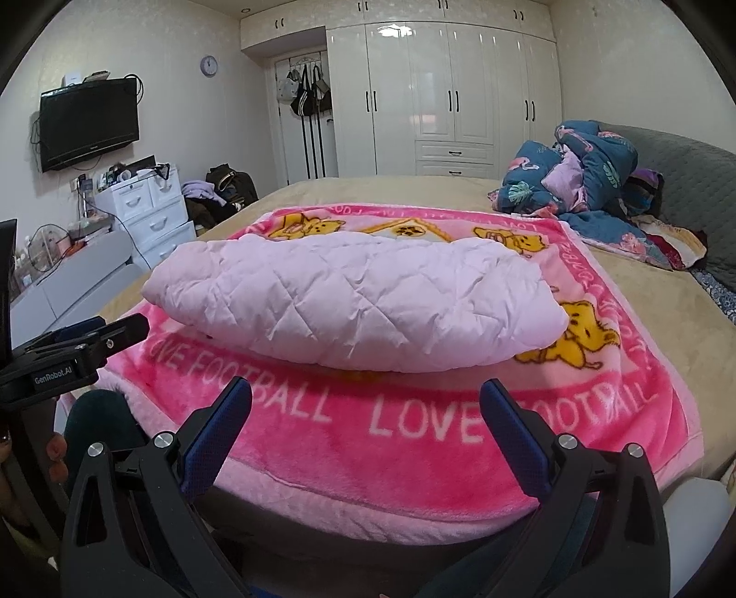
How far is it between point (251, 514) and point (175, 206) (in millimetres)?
1856

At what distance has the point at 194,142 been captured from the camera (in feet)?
6.03

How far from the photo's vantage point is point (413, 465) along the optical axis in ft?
0.76

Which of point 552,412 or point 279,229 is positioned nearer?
point 552,412

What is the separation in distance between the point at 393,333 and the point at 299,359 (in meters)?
0.12

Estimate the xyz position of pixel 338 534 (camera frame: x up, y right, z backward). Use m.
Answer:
(-0.212, -0.025, -0.192)

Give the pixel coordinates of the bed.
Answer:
(667, 313)

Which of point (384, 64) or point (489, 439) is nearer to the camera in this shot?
point (489, 439)

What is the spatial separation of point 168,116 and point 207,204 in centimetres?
93.7

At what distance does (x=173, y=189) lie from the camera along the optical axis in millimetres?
1396

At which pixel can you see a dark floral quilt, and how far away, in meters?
(575, 170), 0.829 meters

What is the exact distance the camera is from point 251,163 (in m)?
2.78

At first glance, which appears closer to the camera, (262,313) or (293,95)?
(262,313)

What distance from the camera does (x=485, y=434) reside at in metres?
0.25

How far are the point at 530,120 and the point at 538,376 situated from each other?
2959 millimetres

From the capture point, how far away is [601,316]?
0.37m

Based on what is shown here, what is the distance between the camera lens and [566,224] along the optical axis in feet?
2.44

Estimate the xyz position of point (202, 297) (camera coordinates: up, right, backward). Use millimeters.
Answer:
(6, -212, -324)

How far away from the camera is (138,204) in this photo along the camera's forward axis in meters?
1.15
